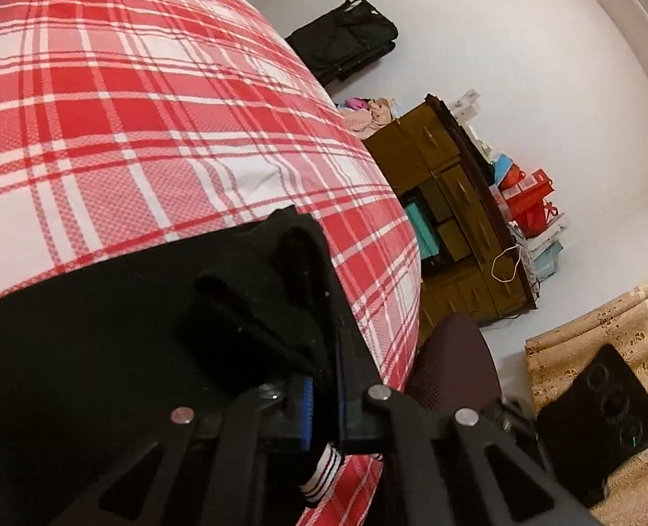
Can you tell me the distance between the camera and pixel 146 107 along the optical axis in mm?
141

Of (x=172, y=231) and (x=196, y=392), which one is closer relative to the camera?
(x=196, y=392)

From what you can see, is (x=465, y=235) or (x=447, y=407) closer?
(x=447, y=407)

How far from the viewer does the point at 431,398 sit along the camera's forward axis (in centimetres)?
26.6

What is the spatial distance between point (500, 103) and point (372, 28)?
3.104 feet

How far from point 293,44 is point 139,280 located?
2102 millimetres

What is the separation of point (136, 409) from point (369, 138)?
1417 millimetres

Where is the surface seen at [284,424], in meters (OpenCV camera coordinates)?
(-0.011, 0.046, 0.070)

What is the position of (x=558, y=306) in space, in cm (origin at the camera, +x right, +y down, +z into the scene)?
(109.6, 19.8, 97.0)

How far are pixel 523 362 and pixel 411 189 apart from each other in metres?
0.950

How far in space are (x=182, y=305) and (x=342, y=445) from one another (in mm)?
82

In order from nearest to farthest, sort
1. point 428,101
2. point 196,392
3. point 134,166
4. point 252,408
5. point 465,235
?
point 252,408
point 196,392
point 134,166
point 428,101
point 465,235

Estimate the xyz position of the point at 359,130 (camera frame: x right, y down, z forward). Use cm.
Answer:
(18.8, -70.2, 136.4)

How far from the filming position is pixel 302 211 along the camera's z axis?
22.9 cm

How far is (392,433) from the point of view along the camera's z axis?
6.2cm

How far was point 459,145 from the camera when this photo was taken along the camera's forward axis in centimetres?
107.8

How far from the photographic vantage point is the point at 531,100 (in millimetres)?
1118

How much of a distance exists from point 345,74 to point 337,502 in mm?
2000

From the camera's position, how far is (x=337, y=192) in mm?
288

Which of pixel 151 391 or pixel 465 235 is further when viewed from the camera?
pixel 465 235

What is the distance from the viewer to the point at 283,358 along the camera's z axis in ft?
0.323

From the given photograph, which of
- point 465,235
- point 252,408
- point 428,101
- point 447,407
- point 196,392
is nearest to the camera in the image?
point 252,408

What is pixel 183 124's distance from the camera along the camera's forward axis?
0.163m
